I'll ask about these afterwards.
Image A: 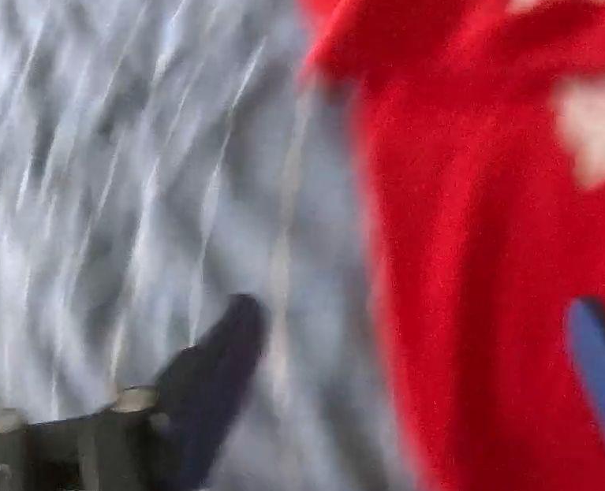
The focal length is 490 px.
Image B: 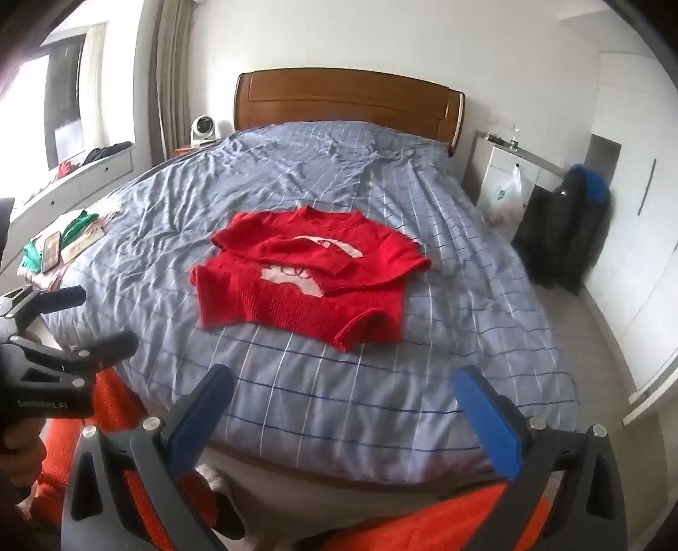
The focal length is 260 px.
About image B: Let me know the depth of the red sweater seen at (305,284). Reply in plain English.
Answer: From the lens, the red sweater seen at (305,284) is about 38.9 centimeters away.
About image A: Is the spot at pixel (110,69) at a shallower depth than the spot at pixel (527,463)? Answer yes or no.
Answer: No
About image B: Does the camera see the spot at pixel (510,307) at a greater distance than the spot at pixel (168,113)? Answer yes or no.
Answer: No
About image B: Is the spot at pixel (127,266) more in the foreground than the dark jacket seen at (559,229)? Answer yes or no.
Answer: Yes
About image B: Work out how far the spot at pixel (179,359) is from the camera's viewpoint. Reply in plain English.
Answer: The camera sees the spot at pixel (179,359) at a depth of 28.4 centimeters.
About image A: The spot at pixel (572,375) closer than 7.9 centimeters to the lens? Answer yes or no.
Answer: No
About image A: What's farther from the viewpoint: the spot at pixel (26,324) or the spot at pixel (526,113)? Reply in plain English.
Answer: In terms of distance to the camera, between the spot at pixel (26,324) and the spot at pixel (526,113) the larger belongs to the spot at pixel (26,324).
